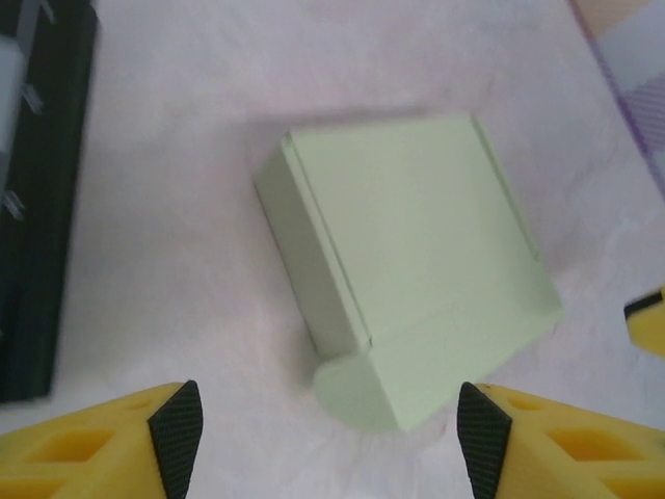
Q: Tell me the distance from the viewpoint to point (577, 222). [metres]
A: The camera is 0.375 metres from point (577, 222).
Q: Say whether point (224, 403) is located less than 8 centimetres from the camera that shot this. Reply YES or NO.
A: NO.
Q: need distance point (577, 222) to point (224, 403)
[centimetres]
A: I'd say 35.1 centimetres.
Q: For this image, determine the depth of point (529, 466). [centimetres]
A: About 6.2 centimetres from the camera.
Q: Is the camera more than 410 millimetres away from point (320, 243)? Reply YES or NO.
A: NO.
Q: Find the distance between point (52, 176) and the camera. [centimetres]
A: About 13.7 centimetres.
